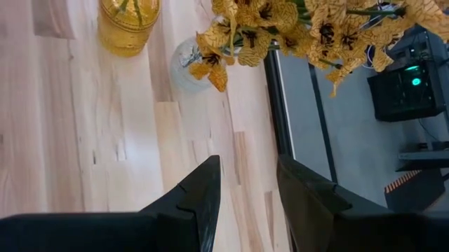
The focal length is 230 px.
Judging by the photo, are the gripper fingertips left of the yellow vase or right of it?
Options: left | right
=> right
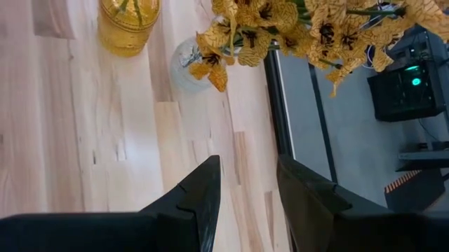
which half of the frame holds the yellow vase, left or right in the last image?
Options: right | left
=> left
